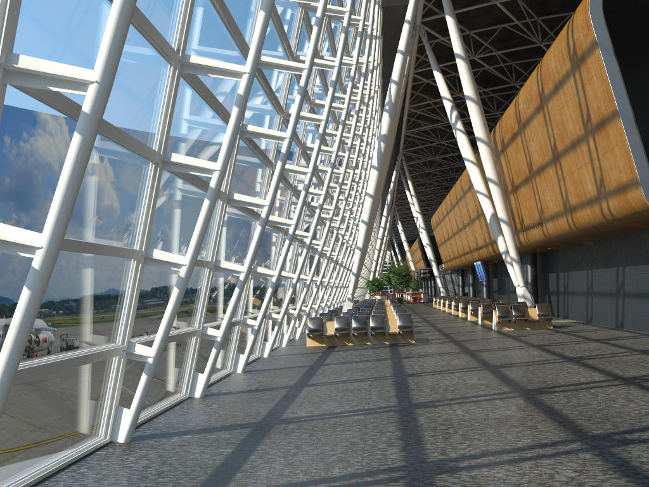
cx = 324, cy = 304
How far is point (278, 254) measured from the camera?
1448 cm

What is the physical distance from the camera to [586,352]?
12.5 meters

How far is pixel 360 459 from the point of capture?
5.44 meters

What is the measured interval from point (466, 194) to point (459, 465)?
2848cm

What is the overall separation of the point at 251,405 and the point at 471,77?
60.5 ft

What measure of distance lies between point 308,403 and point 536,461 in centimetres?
382

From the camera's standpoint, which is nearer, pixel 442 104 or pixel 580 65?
pixel 580 65

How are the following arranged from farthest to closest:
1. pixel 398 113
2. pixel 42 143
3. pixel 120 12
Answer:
pixel 398 113 > pixel 42 143 > pixel 120 12

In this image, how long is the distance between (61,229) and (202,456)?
2976 millimetres

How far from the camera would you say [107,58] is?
3.59 meters

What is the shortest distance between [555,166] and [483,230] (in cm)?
1311

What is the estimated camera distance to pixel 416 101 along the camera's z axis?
45.9m

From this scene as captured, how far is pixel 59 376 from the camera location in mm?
5348

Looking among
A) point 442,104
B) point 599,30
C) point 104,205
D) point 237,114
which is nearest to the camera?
point 104,205

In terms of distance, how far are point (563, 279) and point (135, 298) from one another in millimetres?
21218

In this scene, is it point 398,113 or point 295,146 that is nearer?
point 295,146

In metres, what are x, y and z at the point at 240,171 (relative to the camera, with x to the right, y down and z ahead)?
(-1.47, -2.32, 9.76)

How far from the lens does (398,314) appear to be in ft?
55.2

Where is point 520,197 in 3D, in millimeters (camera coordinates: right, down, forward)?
(7564, -4111, 21547)

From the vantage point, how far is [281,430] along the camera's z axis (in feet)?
22.1

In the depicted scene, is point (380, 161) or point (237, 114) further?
point (380, 161)

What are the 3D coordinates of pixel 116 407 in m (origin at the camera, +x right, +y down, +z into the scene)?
(-2.44, 1.21, 6.54)

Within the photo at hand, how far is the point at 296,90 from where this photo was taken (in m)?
12.7
